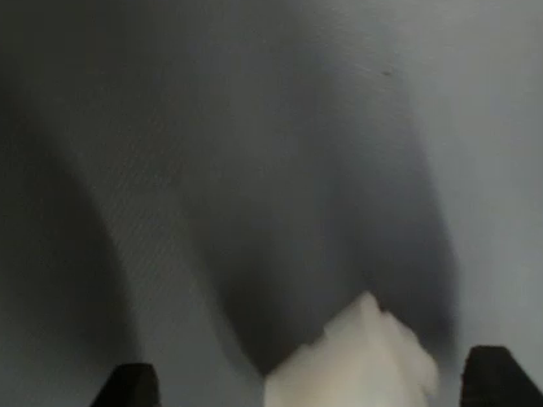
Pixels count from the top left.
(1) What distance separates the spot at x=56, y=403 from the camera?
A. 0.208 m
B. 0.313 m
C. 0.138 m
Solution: C. 0.138 m
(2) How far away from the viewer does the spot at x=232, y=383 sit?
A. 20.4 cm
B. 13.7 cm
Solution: B. 13.7 cm
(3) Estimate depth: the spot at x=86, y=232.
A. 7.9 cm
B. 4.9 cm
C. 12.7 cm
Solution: C. 12.7 cm
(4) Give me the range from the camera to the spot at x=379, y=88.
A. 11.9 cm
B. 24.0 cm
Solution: A. 11.9 cm
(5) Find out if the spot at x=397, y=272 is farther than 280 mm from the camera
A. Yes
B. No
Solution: B. No
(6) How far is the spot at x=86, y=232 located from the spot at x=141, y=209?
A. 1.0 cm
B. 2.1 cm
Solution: A. 1.0 cm
